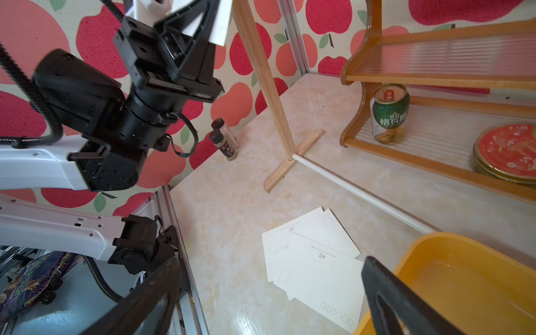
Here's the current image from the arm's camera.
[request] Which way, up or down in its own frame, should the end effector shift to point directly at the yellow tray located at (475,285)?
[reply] It's down in the gripper's frame.
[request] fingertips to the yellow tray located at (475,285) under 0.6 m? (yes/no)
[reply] Yes
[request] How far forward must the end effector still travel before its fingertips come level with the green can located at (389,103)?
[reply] 29.1 cm in the pointing direction.
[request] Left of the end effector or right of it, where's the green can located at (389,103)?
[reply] Right, no doubt.
